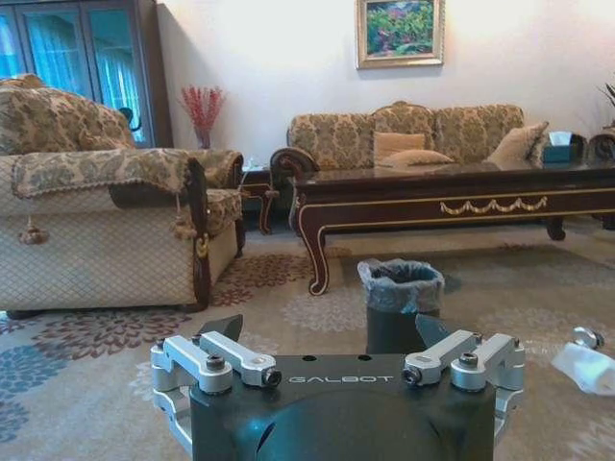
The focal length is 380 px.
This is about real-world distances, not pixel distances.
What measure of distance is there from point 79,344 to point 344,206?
1.138 m

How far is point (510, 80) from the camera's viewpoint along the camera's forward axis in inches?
138.21

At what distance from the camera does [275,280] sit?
1.936m

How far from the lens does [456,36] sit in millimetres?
3435

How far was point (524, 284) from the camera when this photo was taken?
1.684 meters

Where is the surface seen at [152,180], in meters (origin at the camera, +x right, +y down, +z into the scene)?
(-0.537, -0.189, 1.287)

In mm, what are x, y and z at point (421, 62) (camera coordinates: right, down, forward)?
(1027, -1592, 3473)

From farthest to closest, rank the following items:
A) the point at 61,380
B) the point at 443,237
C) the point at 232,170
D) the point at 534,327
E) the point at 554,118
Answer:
the point at 554,118 > the point at 443,237 > the point at 232,170 > the point at 534,327 > the point at 61,380

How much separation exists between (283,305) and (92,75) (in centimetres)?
283.3

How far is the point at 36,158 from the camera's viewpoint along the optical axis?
134.7cm

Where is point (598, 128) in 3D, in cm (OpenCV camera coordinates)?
(272.5, -101.6, 355.5)

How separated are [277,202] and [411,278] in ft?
7.107

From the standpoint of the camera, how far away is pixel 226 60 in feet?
11.469

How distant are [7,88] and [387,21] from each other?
303.9 cm

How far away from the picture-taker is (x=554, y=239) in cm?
238.4

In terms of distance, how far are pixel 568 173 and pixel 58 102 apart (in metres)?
2.225

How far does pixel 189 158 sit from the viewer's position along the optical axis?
4.554 ft

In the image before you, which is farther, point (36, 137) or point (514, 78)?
point (514, 78)

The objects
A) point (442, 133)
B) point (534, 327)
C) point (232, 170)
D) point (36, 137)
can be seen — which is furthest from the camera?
point (442, 133)

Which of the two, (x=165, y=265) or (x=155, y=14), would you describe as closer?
(x=165, y=265)

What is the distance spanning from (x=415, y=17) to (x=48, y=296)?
138.91 inches

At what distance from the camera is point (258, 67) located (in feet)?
11.503

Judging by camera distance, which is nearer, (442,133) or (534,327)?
(534,327)
